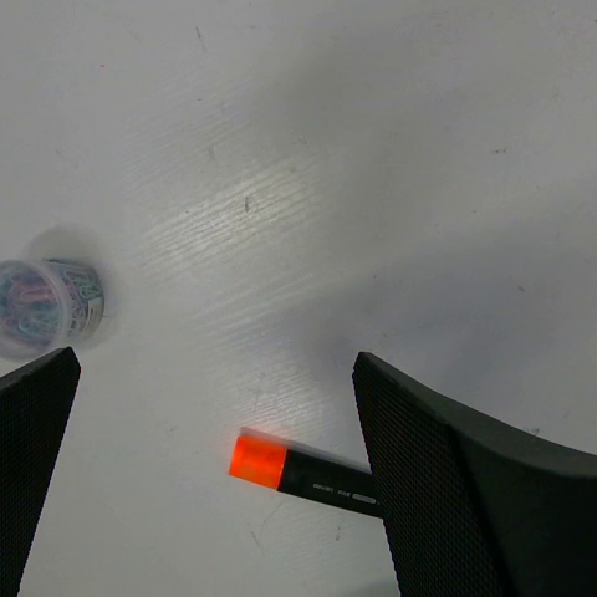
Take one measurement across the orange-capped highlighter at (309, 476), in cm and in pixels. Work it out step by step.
Actual span ≈ 2.5 cm
Edges: (303, 496), (316, 457)
Apparent span = √((316 - 303)² + (496 - 457)²) = 41 px
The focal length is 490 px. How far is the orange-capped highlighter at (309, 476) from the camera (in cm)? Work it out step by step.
Depth = focal length · actual span / apparent span = 490 · 2.5 / 41 = 29.9 cm
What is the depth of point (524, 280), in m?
0.270
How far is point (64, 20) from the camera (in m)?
0.303
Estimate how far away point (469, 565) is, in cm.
7.7
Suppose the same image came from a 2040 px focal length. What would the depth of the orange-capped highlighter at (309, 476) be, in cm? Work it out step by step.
Depth = focal length · actual span / apparent span = 2040 · 2.5 / 41 = 124.4 cm
